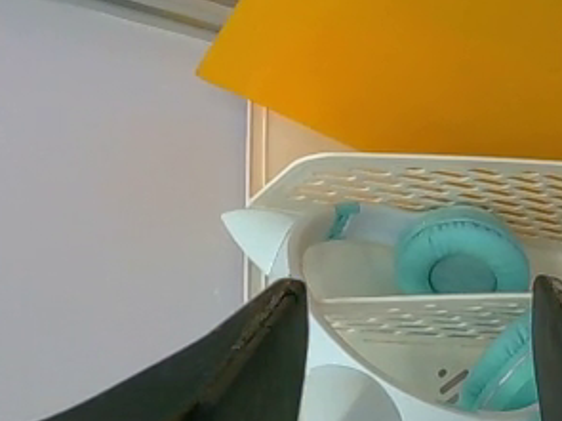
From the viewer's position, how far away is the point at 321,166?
41.5 centimetres

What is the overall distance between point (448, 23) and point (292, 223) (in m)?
0.139

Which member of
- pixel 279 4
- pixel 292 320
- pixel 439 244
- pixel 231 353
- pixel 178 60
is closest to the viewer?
pixel 231 353

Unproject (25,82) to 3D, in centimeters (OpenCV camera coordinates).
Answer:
(-14.6, -7.5, 46.2)

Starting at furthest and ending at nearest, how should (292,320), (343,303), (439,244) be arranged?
(439,244) → (343,303) → (292,320)

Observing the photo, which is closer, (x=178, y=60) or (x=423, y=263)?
(x=423, y=263)

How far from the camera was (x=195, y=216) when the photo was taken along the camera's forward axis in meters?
0.472

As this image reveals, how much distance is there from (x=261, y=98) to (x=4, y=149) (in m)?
0.149

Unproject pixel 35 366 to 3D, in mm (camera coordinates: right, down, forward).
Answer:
(-122, 79, 403)

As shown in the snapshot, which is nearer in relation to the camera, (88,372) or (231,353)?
(231,353)

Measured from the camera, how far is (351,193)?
1.485 feet

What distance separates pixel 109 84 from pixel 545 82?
26.6cm

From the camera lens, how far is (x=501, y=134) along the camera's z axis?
0.456 meters

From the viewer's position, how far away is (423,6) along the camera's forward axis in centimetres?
38.5

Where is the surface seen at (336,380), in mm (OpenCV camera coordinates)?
(26, 77, 339)

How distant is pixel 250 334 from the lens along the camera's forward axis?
11.3 centimetres

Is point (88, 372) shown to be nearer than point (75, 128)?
Yes

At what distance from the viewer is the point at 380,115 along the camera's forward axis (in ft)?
1.538

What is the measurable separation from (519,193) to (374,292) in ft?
0.369

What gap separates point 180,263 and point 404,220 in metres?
0.140

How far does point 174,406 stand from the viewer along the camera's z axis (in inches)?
3.41

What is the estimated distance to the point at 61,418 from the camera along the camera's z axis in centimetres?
8.8

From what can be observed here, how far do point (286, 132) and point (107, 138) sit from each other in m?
0.110
